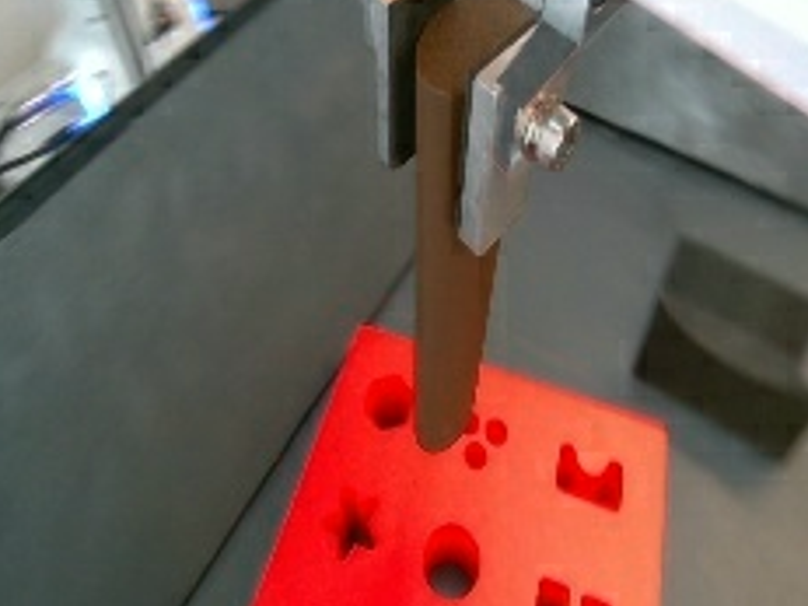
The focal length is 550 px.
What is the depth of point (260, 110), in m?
0.44
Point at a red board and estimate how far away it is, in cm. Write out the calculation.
Pixel: (508, 579)
Edges: (283, 530), (660, 547)
Apparent span = sqrt((660 - 283)^2 + (547 - 530)^2) = 377 px
Real span ≈ 23.7 cm
Depth = focal length * real span / apparent span = 550 * 23.7 / 377 = 34.6 cm
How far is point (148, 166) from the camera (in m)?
0.38
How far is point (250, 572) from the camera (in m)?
0.39
